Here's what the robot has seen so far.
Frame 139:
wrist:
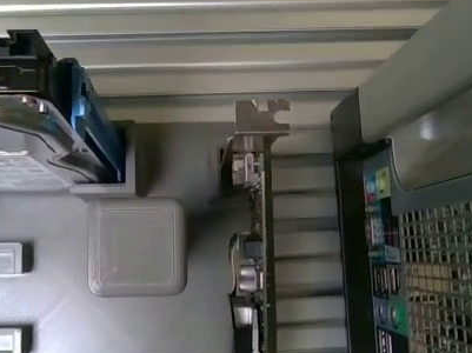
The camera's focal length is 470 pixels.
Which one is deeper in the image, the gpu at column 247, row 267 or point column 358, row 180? point column 358, row 180
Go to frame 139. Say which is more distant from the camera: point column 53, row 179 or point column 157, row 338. point column 157, row 338
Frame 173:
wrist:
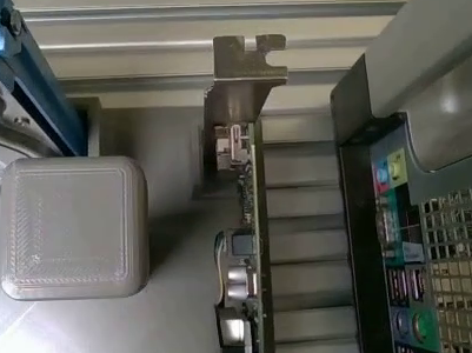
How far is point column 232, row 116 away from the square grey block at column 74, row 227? 0.078 meters
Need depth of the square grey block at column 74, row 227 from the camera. 0.088 meters
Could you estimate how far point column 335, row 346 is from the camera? 0.232 meters
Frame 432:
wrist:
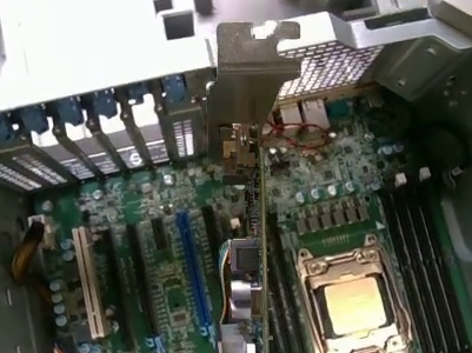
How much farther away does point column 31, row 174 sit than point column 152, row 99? 0.045 meters
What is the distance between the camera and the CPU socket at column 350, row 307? 0.358 meters
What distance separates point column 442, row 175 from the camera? 0.380 meters
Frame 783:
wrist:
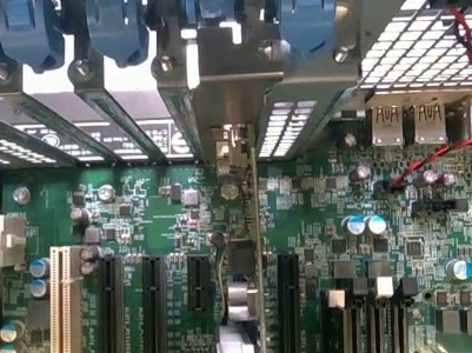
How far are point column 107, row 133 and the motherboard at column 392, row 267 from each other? 0.139 meters
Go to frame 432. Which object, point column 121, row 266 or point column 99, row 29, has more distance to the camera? point column 99, row 29
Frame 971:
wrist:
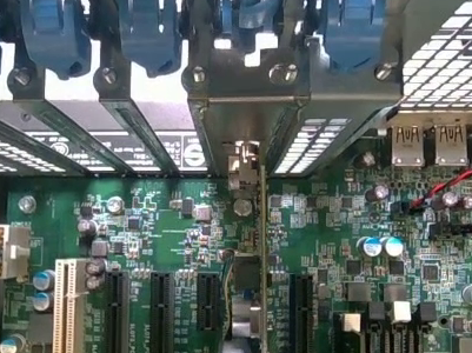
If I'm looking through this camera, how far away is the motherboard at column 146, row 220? 0.211 meters
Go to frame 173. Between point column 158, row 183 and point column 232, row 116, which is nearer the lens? point column 232, row 116
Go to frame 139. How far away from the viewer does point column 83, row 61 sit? 0.290 meters
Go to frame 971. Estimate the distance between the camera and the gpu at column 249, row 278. 0.195 meters
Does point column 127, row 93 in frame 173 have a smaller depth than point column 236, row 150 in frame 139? no
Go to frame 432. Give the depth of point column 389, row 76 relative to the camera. 0.337 meters
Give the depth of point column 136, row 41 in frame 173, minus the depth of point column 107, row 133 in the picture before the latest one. 0.092 meters
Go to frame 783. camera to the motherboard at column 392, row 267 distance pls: 0.213 meters
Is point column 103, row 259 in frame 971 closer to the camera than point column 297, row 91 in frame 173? yes
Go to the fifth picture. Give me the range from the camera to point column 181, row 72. 0.106 meters
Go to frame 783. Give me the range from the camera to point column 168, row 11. 0.109 meters
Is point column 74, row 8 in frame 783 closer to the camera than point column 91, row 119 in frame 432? yes
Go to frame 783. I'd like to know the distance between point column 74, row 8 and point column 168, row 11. 0.021 meters
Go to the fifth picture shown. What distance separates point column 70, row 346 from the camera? 0.189 meters
